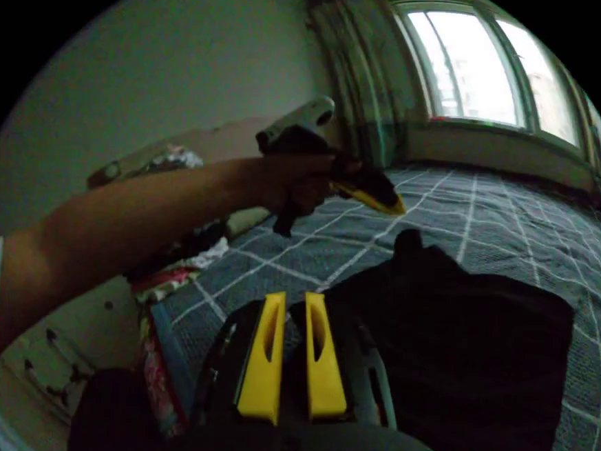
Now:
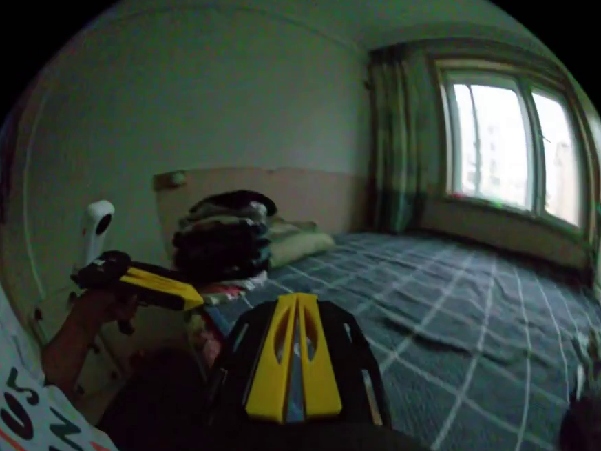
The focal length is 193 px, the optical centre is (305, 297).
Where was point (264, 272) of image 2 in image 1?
[223, 241]
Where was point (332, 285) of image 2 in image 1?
[312, 235]
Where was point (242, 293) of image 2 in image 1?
[193, 275]
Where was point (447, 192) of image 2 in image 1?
[429, 116]
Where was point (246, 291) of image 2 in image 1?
[198, 271]
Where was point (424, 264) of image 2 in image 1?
[427, 191]
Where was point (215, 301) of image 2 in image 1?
[161, 295]
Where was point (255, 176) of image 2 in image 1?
[200, 140]
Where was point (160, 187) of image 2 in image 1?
[93, 186]
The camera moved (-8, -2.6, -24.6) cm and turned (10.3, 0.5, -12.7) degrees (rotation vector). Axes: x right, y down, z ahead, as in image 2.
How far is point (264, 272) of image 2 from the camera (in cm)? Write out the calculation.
Match in image 1: (223, 241)
Lens distortion: too large to triangulate
Estimated depth ≈ 95.4 cm
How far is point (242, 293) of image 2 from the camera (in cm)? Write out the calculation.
Match in image 1: (193, 275)
Lens distortion: too large to triangulate
Estimated depth ≈ 81.9 cm
